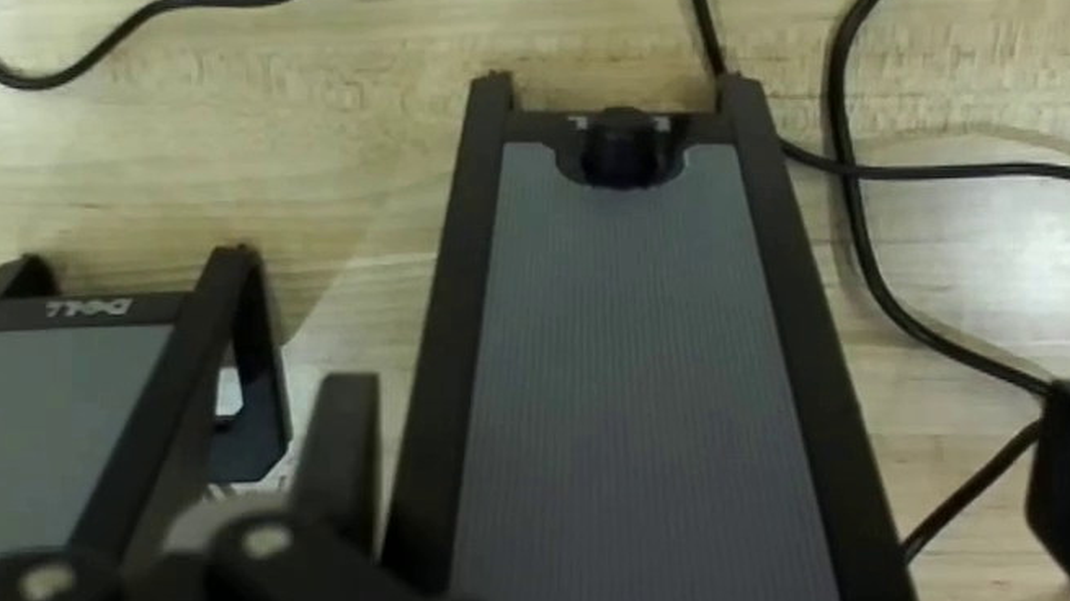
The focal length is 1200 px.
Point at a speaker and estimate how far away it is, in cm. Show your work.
Pixel: (637, 387)
Endpoints: (415, 385), (853, 388)
Apparent size = √((853 − 415)² + (388 − 385)²) = 438 px
Actual size ≈ 6.3 cm
Distance = focal length × actual size ÷ apparent size = 1200 × 6.3 ÷ 438 = 17.3 cm
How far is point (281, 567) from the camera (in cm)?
11.0
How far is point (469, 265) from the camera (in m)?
0.202
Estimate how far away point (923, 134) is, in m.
0.281
